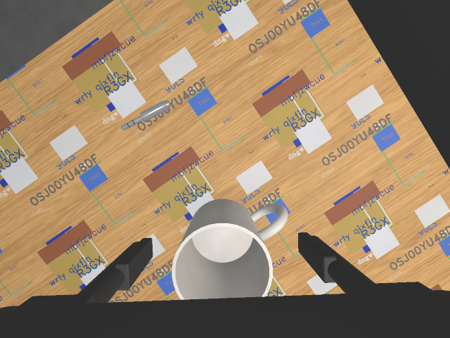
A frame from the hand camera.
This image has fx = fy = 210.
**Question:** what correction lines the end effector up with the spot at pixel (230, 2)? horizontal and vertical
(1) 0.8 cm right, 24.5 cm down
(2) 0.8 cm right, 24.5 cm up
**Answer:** (2)

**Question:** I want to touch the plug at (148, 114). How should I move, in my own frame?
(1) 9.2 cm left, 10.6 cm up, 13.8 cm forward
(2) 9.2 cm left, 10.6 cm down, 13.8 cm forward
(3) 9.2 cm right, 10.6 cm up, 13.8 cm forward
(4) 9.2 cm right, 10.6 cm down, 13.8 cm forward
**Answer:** (1)

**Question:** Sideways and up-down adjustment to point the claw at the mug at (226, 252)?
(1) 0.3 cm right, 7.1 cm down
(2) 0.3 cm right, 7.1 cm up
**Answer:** (1)

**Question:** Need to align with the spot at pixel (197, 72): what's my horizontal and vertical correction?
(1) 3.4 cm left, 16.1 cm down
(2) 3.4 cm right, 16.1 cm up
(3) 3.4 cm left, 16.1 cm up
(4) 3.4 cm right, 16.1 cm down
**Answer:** (3)

